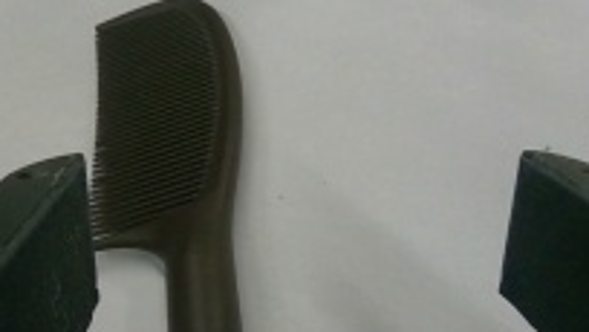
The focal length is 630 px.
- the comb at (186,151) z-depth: 18.9 centimetres.
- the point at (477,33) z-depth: 20.7 centimetres.
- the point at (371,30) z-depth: 21.7 centimetres.
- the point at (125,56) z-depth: 22.8 centimetres.
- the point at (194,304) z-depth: 15.2 centimetres.
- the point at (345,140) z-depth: 19.2 centimetres.
